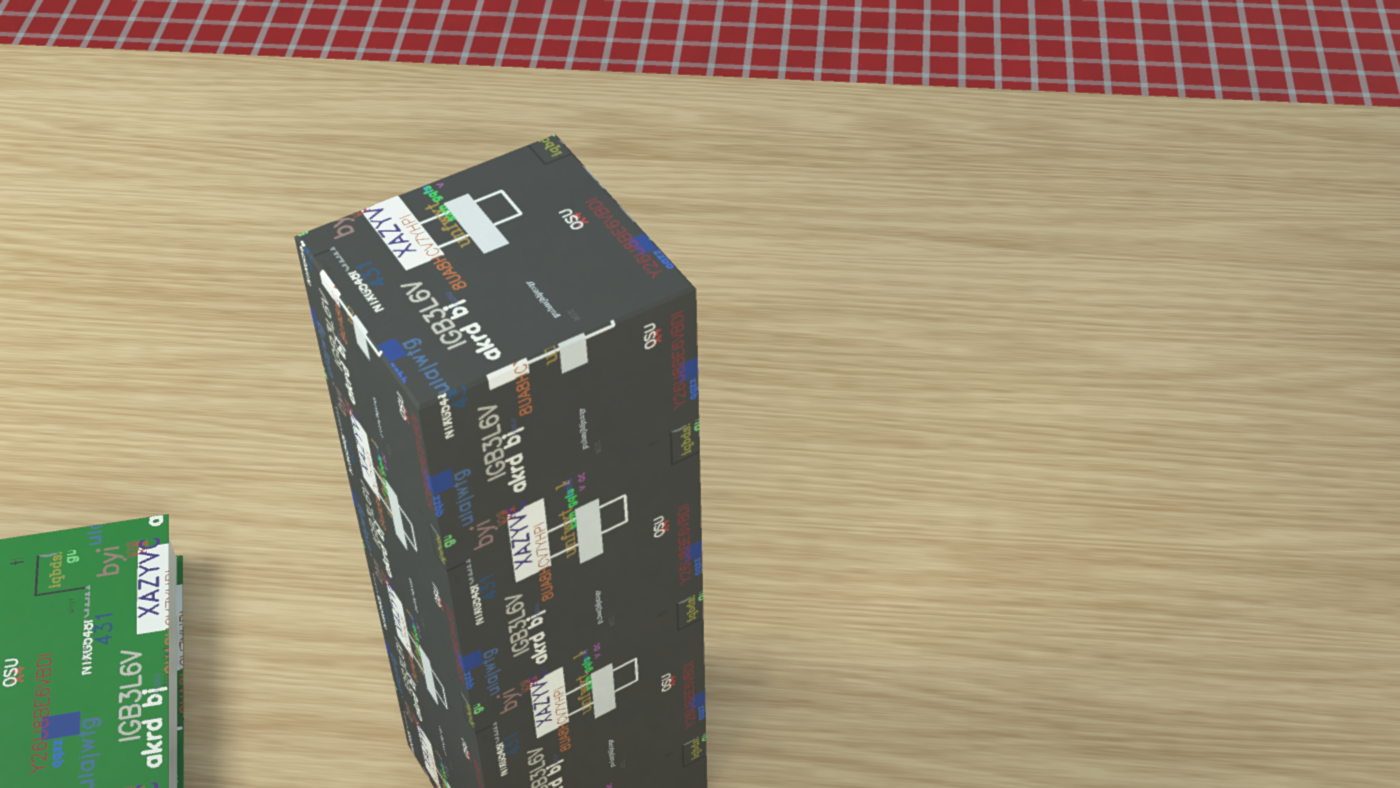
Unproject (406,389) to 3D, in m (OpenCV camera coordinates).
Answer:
(-0.066, -0.001, 0.432)

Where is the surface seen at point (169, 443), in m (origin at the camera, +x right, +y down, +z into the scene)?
(-0.200, 0.019, 0.725)

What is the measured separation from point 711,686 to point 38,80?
0.456 meters

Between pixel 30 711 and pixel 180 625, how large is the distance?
6.5 centimetres

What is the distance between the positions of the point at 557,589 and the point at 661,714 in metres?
0.085

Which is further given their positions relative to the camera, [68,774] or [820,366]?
[820,366]

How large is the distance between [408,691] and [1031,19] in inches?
63.09

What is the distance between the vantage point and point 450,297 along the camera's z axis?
0.452 m

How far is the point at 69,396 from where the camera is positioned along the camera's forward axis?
743 mm

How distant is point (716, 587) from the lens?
0.674 m

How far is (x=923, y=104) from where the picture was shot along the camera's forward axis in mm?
859

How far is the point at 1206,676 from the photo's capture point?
645 millimetres

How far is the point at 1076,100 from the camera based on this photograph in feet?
2.821

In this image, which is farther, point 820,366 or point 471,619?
point 820,366

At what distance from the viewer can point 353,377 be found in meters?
0.474

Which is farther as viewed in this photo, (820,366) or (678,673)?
(820,366)

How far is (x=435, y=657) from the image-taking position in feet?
1.731
